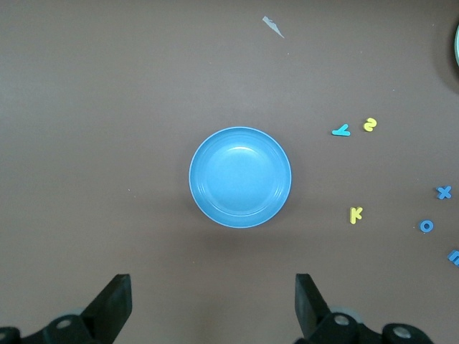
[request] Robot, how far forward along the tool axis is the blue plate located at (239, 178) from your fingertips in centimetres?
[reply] 39.3 centimeters from the fingertips.
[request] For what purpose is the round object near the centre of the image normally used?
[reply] Serving or holding food
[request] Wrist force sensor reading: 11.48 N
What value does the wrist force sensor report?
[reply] The wrist force sensor reports 11.48 N.
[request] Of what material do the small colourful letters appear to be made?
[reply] Plastic or foam
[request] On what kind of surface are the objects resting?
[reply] A plain greyish-brown flat surface
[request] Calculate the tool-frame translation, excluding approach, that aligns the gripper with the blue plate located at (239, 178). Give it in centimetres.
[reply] Translate 2.6 centimeters to the right and 2.2 centimeters up.
